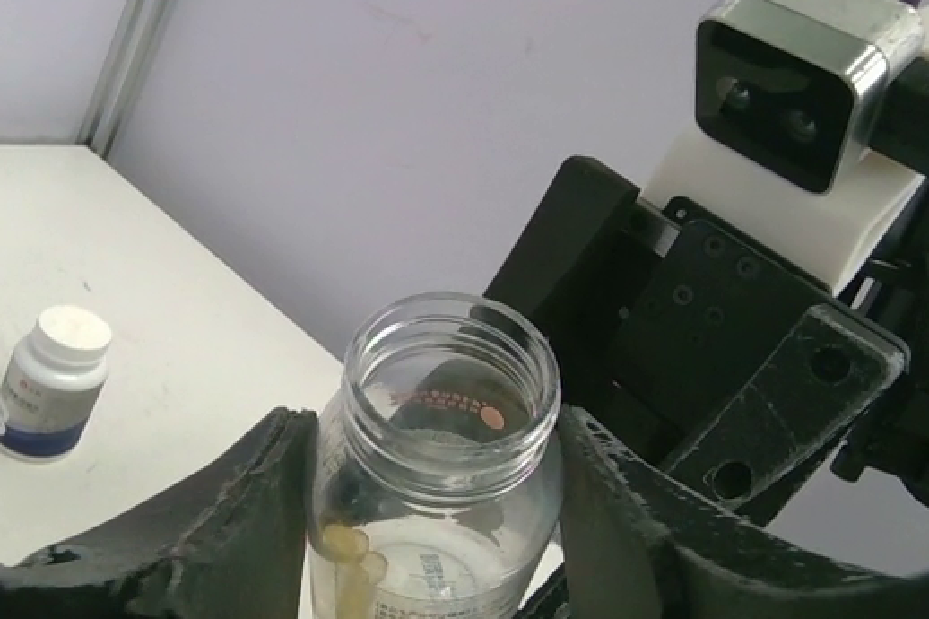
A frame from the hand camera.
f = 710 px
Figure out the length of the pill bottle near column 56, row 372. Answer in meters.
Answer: Approximately 0.095 metres.
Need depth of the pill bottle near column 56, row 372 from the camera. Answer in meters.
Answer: Approximately 0.384 metres.
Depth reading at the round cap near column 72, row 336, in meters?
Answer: Approximately 0.386 metres.
